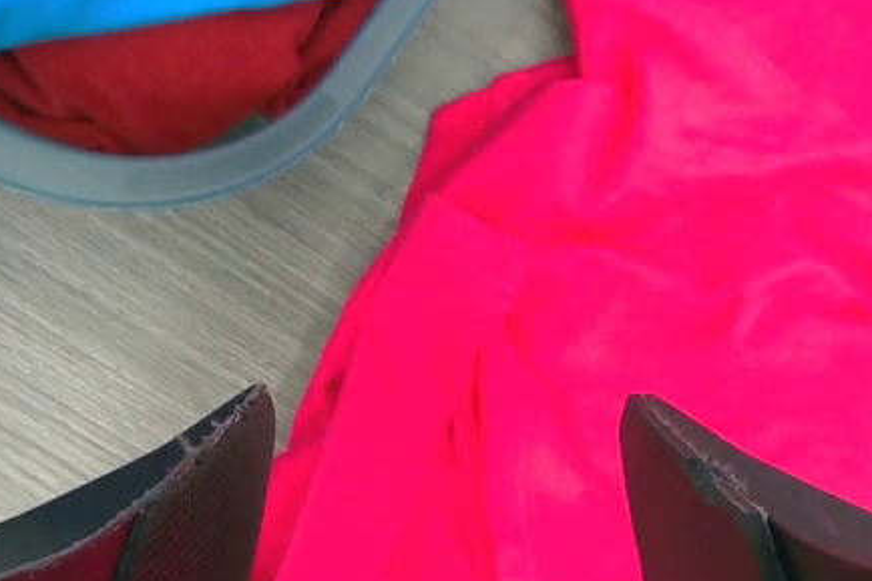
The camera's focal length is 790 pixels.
Input: What left-right shift would put the TCP in line with the cloth at 696,212?
Output: Right: 3.6 inches.
Input: How far to go forward till I'm level with the cloth at 696,212?
Output: 5.8 inches.
